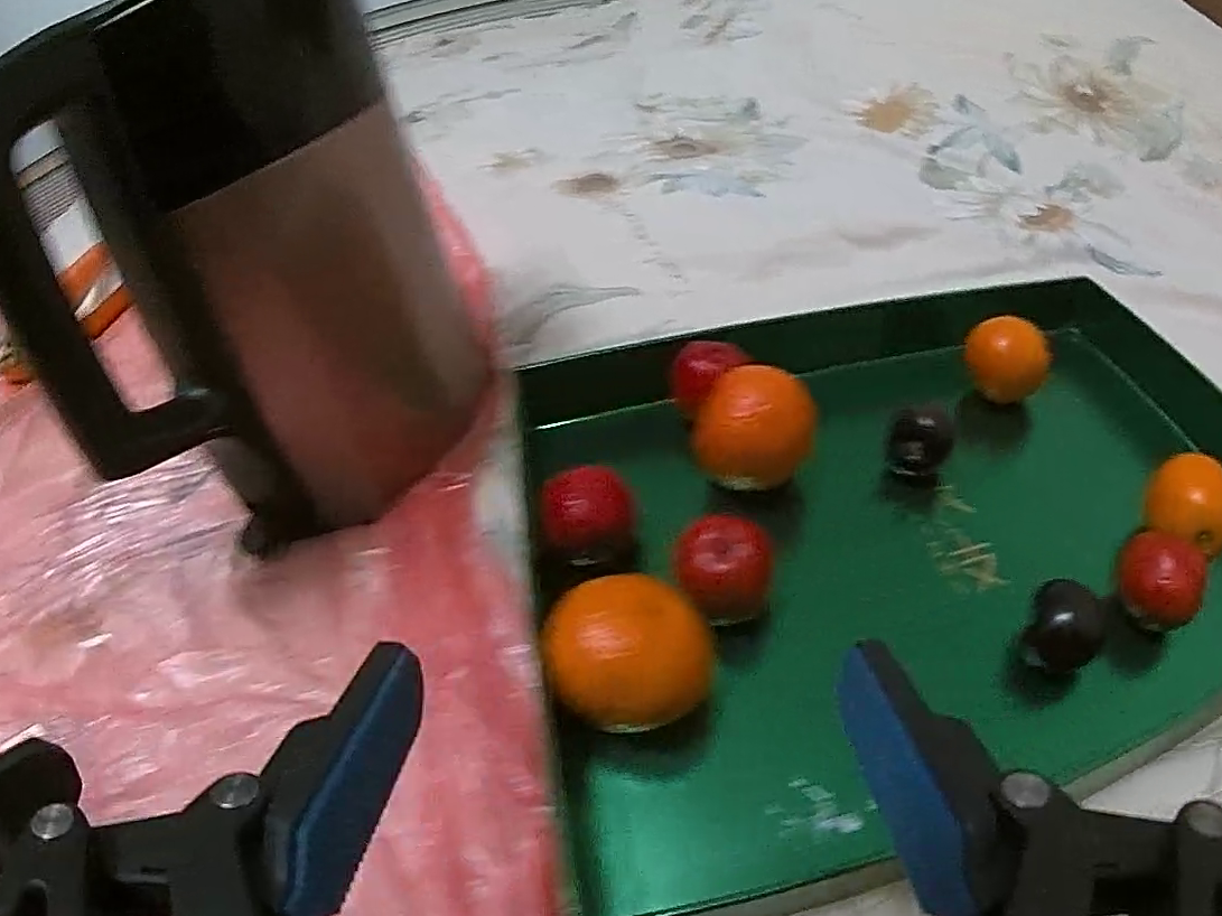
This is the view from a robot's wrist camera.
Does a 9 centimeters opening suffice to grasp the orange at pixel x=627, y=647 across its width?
Yes
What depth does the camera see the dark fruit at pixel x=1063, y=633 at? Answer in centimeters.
Approximately 16.7 centimeters
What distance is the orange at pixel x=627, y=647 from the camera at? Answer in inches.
Approximately 6.6 inches
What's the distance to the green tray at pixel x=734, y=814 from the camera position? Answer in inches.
Approximately 6.5 inches
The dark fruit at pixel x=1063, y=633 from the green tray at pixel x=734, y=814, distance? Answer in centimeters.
Approximately 10.7 centimeters
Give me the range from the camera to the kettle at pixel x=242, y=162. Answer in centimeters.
Approximately 17.8 centimeters
